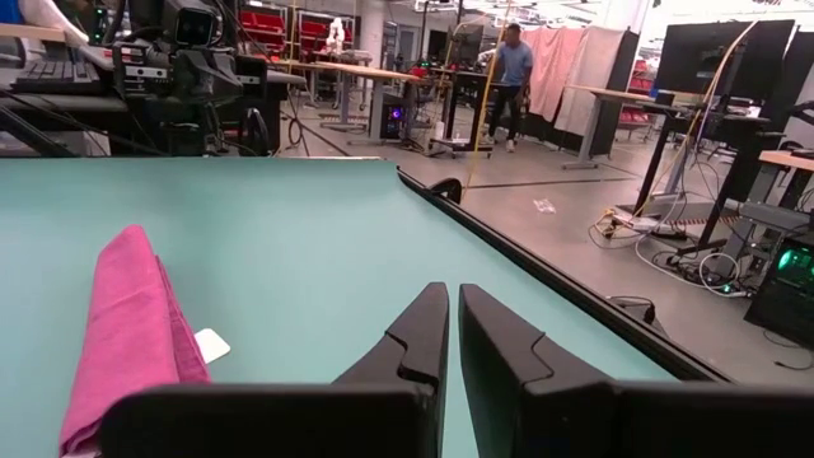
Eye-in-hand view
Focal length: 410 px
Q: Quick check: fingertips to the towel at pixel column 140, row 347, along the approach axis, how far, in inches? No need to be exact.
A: about 5 inches
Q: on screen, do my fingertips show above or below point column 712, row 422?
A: above
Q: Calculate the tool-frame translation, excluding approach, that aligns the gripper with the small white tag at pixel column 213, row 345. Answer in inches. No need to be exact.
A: left 7 inches; down 6 inches
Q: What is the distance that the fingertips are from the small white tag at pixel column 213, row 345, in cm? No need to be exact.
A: about 28 centimeters
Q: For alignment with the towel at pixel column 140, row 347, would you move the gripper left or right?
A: left
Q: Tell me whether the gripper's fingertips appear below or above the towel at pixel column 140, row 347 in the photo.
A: above
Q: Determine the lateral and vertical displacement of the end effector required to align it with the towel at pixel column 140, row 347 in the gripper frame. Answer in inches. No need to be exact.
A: left 8 inches; down 5 inches
